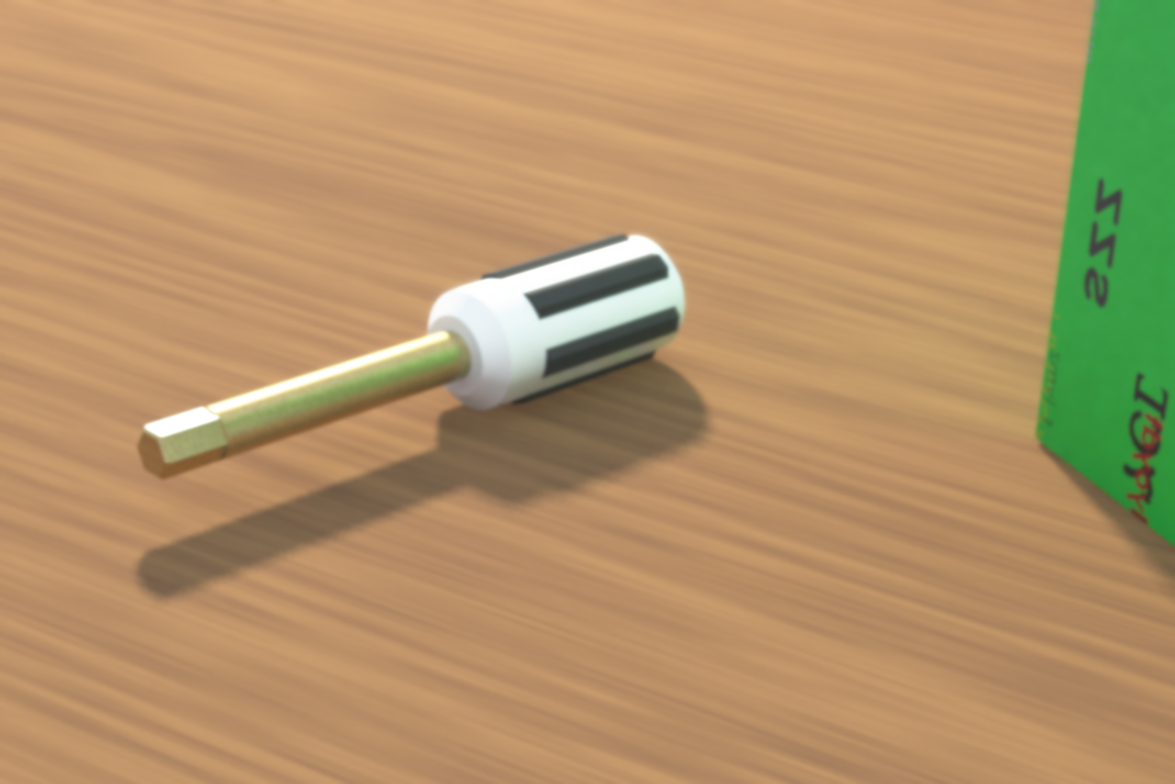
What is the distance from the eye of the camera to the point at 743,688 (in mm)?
298

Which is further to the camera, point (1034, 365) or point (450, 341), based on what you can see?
point (1034, 365)

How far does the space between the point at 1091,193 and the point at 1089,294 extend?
15mm

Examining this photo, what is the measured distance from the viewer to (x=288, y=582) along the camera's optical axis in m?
0.32

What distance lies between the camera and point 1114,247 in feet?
1.13

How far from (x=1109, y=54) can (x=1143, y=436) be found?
0.05 metres

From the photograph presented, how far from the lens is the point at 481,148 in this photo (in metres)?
0.48

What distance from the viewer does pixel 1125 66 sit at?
1.102ft

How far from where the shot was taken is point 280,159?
47.3 cm

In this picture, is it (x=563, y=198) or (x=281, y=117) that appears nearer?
(x=563, y=198)

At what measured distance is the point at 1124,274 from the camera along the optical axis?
1.121 ft

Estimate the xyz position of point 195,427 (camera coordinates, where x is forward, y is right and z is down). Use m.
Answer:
(0.328, -0.053, 0.005)

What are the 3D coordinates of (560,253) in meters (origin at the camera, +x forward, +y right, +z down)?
(0.377, -0.004, -0.021)

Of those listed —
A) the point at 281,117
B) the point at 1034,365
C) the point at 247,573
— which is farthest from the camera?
the point at 281,117

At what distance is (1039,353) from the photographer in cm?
40.1

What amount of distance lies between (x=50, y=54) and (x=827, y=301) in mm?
202

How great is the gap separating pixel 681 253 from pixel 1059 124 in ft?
0.40
